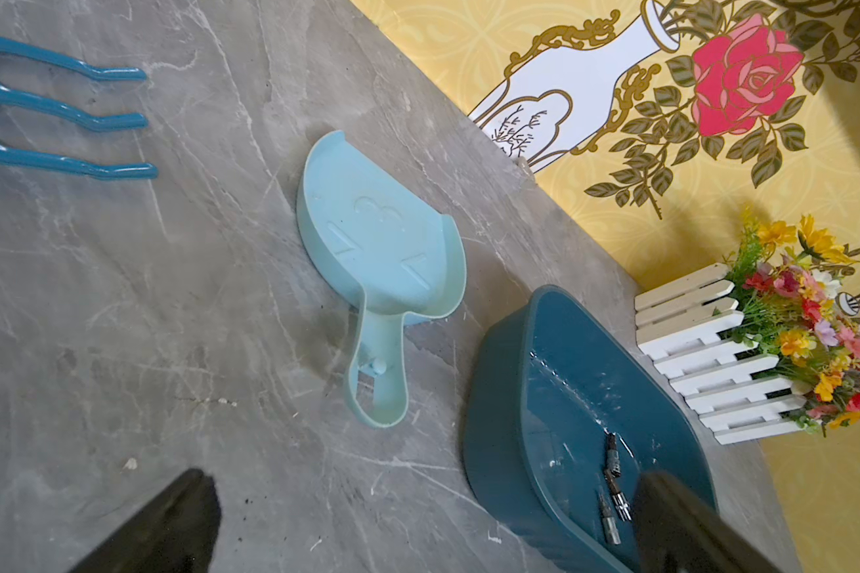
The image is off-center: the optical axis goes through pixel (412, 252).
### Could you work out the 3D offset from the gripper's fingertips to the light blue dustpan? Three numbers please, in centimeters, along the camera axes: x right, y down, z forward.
(-2.7, -5.1, 23.7)

